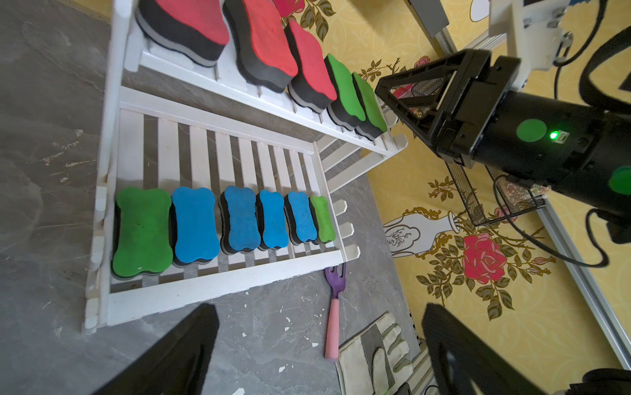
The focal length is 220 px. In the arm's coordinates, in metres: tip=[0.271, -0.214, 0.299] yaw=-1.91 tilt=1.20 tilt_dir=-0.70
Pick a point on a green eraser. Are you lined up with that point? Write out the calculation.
Green eraser: at (143, 254)
Where the gripper would land if lowered vertically: (158, 337)
Gap right in the image ≈ -0.058 m
Gap up in the image ≈ 0.048 m
Image right, in the arm's axes = (cos(yaw), sin(yaw)) = (cos(-1.91), sin(-1.91)) = (-0.333, -0.943)
Image up, in the arm's axes = (-sin(yaw), cos(yaw)) = (0.943, -0.333)
Move = gap right · image right + gap up · image up = -0.058 · (-0.333, -0.943) + 0.048 · (0.943, -0.333) = (0.065, 0.039) m
Goal = tip + move = (0.271, -0.214) + (0.065, 0.039) = (0.336, -0.175) m
Distance to move = √(0.065² + 0.039²) = 0.076 m
Lined up (within 0.02 m)? 0.076 ≥ 0.02, so no
